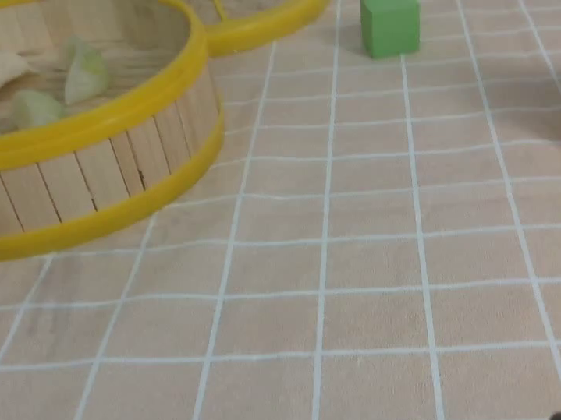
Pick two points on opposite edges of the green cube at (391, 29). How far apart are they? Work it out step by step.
True span: about 4.2 cm
Endpoints: (361, 29), (419, 29)
Span in the image = 419 - 361 = 58 px
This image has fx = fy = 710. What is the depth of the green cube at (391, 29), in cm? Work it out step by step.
Depth = focal length * true span / span in the image = 710 * 4.2 / 58 = 51.4 cm
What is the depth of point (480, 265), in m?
0.338
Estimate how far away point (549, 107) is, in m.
0.442
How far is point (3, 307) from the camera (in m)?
0.356
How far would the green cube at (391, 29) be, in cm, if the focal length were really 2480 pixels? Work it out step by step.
Depth = focal length * true span / span in the image = 2480 * 4.2 / 58 = 179.6 cm
